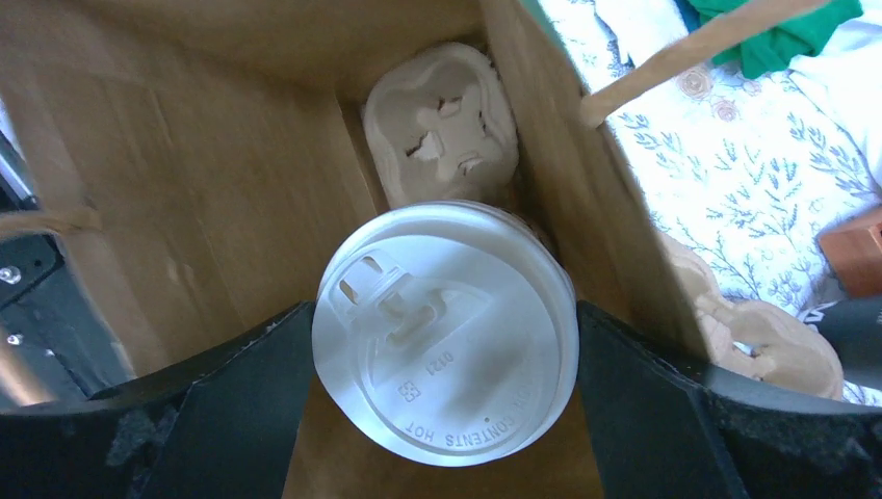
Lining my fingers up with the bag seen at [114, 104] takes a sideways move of 10.3 centimetres to the left.
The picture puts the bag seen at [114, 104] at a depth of 14.0 centimetres.
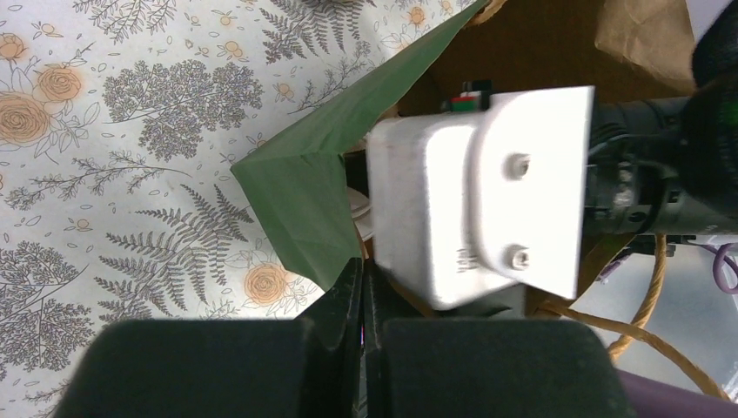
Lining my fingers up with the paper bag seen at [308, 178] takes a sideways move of 2.3 centimetres to the left.
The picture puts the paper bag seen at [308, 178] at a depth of 14.9 centimetres.
